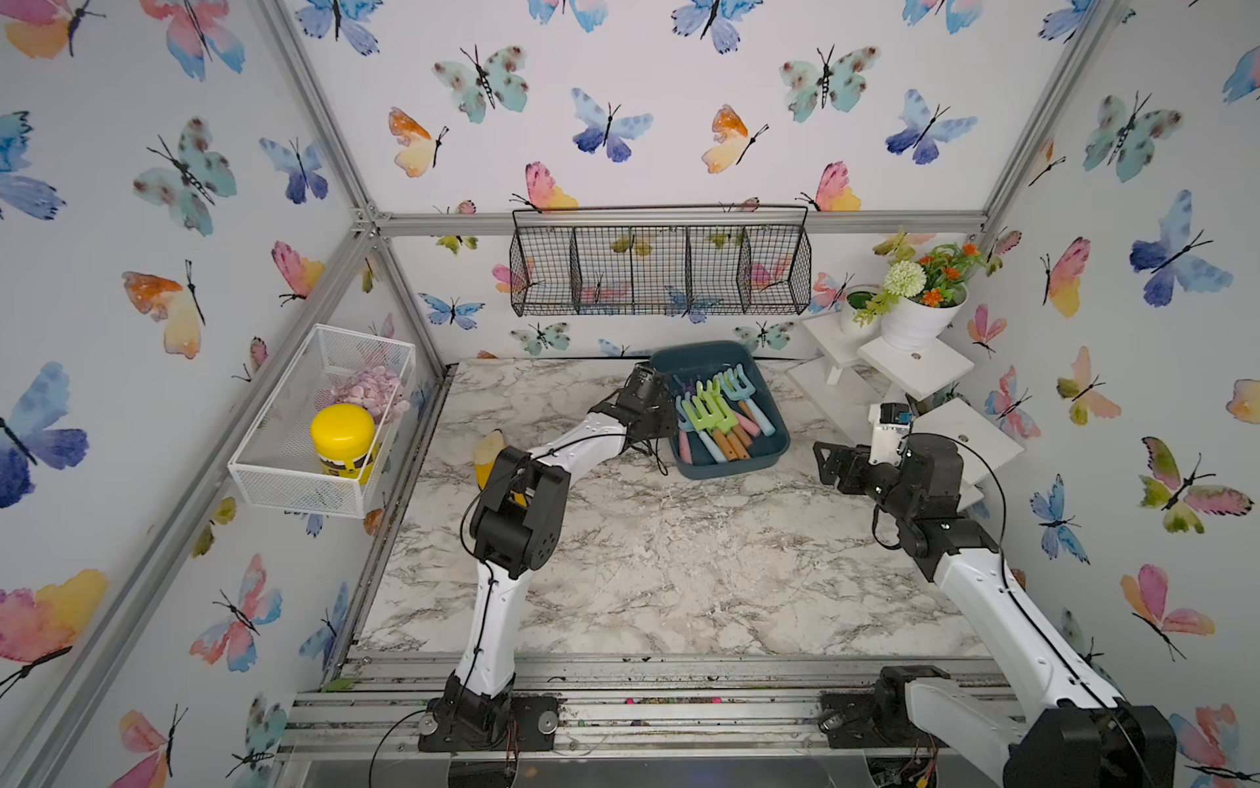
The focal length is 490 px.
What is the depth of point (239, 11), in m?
0.676
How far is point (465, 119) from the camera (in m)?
0.837
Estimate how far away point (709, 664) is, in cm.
82.6
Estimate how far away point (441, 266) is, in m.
1.046
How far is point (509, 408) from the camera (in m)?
1.158
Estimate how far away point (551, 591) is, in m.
0.887
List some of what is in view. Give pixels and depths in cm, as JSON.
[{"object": "pink items bag", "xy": [379, 391], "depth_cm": 70.5}, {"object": "yellow lidded jar", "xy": [343, 433], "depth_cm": 64.5}, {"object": "white flower pot", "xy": [913, 324], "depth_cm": 89.4}, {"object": "small white pot", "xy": [852, 298], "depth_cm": 104.2}, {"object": "artificial flowers", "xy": [939, 278], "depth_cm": 84.3}]
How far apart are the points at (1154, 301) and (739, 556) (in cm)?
70.3
